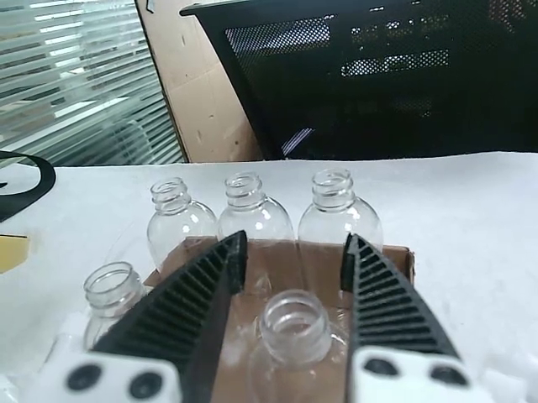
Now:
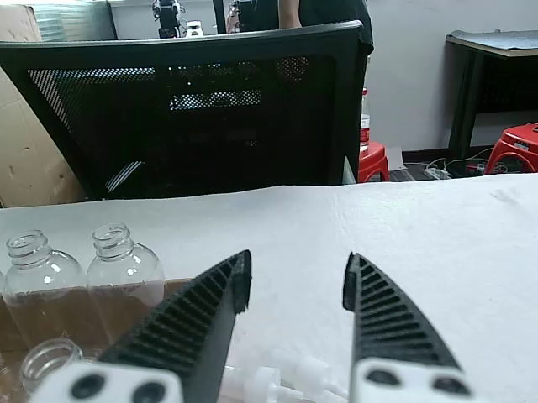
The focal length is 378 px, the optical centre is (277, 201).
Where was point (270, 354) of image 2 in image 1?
[498, 358]
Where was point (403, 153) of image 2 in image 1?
out of view
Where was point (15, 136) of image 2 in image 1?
[203, 105]
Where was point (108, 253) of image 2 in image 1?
[327, 202]
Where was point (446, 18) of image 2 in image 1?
out of view
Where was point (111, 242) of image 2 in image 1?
[332, 189]
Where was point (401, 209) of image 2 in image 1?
out of view
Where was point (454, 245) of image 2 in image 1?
out of view
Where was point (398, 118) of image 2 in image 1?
out of view
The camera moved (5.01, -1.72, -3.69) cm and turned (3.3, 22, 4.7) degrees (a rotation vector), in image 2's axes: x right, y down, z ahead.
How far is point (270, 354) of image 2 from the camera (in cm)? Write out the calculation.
In image 1: (498, 358)
Lens distortion: small
With the camera's turn undone = (498, 358) rotated by (-3.3, -22, -4.7) degrees = (346, 350)
Disparity in x = 346 - 270 = 76 px
Pixels from centre = 346 - 277 = 69 px
Depth = (focal length · move right - pixels from centre · move ahead) / disparity = (378 · 5.01 - 69 · (-3.69)) / 76 = (1893.78 - (-254.61)) / 76 = 2148.39 / 76 = 28.3 cm
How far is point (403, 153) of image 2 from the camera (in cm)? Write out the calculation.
In image 1: out of view, so can't triangulate
Estimated depth ≈ 242.3 cm
